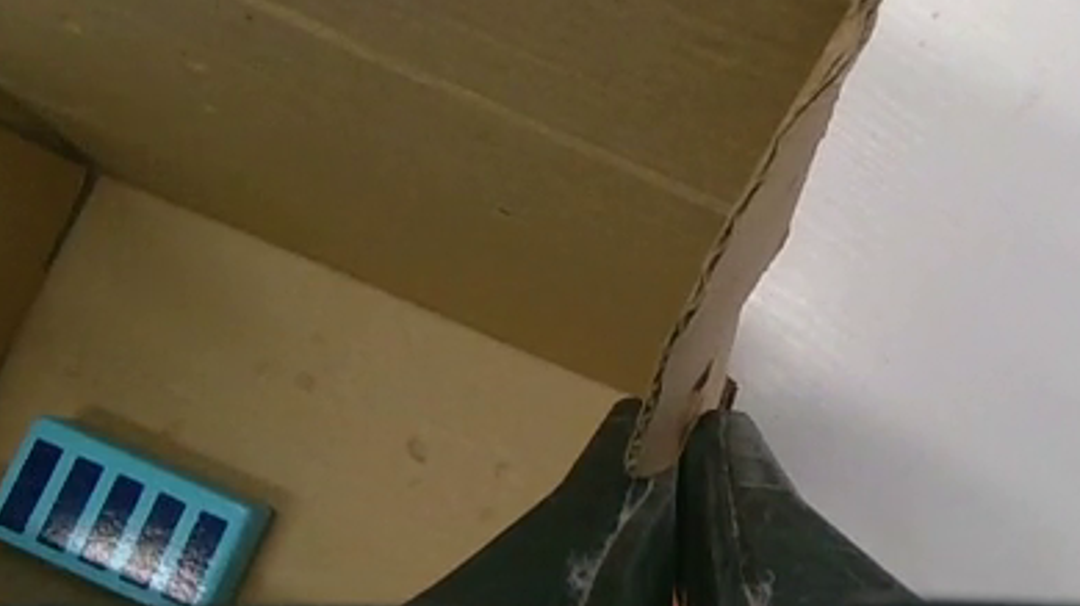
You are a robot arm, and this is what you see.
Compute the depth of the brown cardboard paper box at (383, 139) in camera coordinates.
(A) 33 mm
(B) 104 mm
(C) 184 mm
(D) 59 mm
(C)
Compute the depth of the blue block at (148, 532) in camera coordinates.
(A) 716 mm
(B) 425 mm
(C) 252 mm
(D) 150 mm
(C)
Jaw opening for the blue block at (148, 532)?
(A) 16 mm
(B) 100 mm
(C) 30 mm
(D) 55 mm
(C)
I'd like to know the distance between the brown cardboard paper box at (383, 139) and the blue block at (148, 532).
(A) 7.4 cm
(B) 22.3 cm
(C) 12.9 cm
(C)
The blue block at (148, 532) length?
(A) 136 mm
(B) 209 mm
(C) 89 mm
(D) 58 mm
(D)
